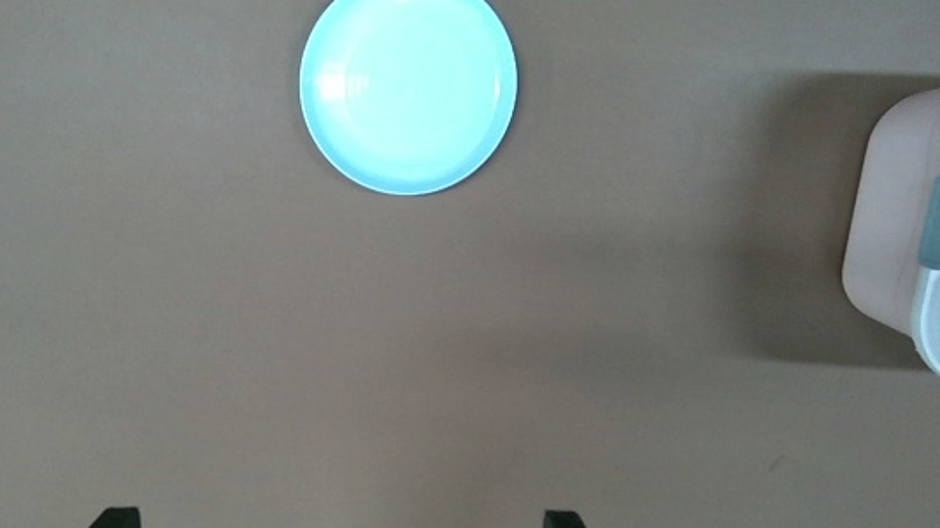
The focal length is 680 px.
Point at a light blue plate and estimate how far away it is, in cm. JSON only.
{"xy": [407, 64], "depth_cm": 58.6}
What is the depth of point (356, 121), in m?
0.598
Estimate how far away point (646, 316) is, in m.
0.630
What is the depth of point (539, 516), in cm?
67.8
